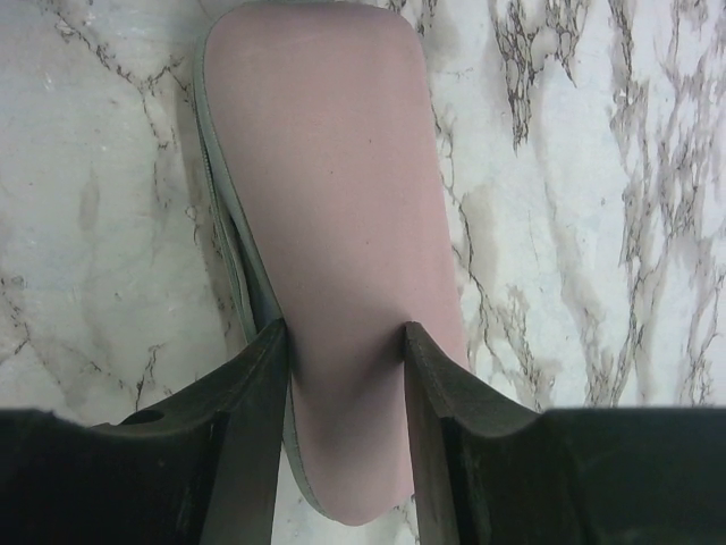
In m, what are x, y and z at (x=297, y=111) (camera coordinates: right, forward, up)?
(-0.019, 0.124, 0.046)

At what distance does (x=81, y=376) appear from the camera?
0.150 metres

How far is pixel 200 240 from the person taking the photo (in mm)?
163

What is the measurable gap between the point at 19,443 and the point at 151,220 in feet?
0.436

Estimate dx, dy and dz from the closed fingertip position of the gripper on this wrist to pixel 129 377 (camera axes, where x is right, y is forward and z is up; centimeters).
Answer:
(-7.8, 0.9, -1.7)

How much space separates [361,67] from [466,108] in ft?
0.323

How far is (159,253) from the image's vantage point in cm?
15.7

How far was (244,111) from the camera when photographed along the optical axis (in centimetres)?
12.1

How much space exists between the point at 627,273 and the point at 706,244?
4.05 inches

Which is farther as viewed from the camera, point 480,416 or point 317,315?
point 317,315

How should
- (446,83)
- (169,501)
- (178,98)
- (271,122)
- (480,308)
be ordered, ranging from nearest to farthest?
(169,501) → (271,122) → (178,98) → (446,83) → (480,308)

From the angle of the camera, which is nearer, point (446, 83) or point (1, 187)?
point (1, 187)

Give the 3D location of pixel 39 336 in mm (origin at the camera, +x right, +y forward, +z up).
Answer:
(-106, 143, -20)

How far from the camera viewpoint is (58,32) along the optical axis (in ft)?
0.442

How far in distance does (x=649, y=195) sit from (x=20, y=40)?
0.337 metres

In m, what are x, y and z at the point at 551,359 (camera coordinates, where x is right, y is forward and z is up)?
(0.113, 0.270, -0.051)

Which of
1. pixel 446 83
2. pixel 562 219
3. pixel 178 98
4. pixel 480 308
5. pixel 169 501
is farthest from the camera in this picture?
pixel 562 219

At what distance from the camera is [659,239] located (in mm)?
309

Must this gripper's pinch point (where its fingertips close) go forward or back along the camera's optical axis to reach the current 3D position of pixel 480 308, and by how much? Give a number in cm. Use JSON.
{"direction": "forward", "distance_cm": 8.6}

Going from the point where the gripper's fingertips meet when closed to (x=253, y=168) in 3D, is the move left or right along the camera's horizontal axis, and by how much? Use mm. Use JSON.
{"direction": "left", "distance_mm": 26}

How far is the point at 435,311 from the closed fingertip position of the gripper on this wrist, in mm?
31

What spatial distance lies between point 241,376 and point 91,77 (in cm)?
11.2

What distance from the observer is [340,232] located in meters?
0.133

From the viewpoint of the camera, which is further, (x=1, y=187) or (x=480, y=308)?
(x=480, y=308)

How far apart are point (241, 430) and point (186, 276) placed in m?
0.096

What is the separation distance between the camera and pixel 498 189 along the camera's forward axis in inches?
9.05

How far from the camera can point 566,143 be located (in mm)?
250
